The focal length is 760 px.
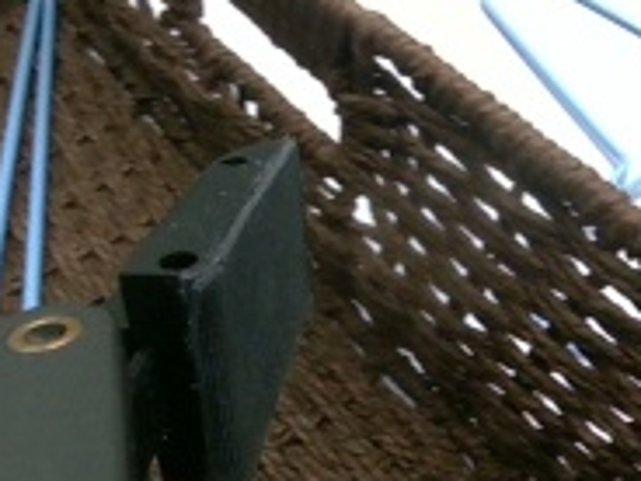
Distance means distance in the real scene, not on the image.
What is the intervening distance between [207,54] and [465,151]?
11.8 centimetres

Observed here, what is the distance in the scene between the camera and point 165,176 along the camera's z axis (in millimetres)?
301

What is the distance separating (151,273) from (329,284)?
183mm

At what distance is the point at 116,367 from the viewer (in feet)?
0.247

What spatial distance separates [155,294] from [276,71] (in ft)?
0.932

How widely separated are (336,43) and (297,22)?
0.016 metres

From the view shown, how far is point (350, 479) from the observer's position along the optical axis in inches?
8.85

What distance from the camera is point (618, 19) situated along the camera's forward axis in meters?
0.394

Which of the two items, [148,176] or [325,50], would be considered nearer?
[325,50]

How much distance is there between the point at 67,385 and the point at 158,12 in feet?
0.751

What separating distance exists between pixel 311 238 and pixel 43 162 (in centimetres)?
11.3

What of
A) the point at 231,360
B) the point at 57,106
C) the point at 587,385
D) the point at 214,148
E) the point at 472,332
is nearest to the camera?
the point at 231,360

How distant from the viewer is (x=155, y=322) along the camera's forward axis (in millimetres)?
82

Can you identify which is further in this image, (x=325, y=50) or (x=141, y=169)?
(x=141, y=169)

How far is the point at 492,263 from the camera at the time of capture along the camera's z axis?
18.3cm

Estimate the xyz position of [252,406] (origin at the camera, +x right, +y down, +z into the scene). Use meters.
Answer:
(-0.008, 0.020, 0.092)

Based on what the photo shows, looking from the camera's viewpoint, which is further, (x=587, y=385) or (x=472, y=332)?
(x=472, y=332)

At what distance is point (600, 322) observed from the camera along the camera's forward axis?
0.160 metres

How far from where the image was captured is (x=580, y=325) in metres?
0.165

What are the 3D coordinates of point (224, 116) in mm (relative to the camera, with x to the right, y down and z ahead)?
(-30, -41, 259)

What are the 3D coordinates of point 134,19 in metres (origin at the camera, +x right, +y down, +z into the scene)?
(-0.065, -0.079, 0.290)

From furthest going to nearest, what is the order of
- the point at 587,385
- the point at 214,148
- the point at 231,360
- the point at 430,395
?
the point at 214,148, the point at 430,395, the point at 587,385, the point at 231,360

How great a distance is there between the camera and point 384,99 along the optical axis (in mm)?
195
